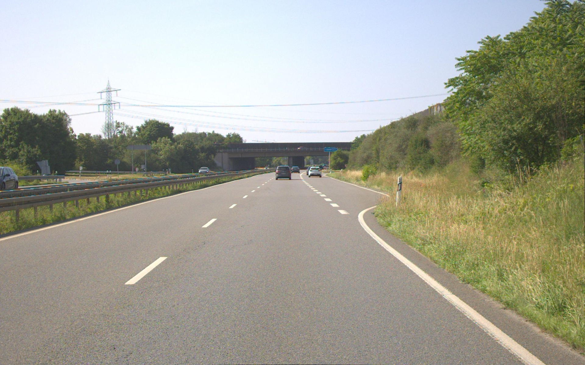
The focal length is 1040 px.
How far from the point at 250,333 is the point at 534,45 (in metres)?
36.4

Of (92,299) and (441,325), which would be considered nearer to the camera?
(441,325)

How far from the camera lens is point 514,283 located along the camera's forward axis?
12.2m

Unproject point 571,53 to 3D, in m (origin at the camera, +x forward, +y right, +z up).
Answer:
(35.49, 9.55, 4.25)

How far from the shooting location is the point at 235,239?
2099cm

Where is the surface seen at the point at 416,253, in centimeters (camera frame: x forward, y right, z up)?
(1800, 217, -129)

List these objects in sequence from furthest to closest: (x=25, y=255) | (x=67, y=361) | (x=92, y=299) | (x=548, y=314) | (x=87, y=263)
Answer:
(x=25, y=255) > (x=87, y=263) > (x=92, y=299) > (x=548, y=314) > (x=67, y=361)

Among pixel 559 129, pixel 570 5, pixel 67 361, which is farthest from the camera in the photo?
pixel 570 5

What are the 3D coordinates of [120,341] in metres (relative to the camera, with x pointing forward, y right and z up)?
(9.07, -1.48, -1.40)

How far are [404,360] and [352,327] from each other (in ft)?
5.43

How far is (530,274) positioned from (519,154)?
21664 mm

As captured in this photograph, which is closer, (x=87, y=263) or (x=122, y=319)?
(x=122, y=319)

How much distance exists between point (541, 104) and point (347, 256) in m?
16.1

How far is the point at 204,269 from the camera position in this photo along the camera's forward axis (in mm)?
15213

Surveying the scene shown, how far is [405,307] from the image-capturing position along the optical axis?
36.2 ft

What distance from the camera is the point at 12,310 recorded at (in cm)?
1090

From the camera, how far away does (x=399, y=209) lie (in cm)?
2881

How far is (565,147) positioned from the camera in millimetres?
32558

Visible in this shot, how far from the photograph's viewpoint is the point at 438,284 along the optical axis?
44.3 ft

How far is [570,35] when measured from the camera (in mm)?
36920

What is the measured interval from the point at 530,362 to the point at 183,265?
27.2ft

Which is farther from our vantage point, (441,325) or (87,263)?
(87,263)

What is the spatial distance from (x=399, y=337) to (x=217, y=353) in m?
1.83
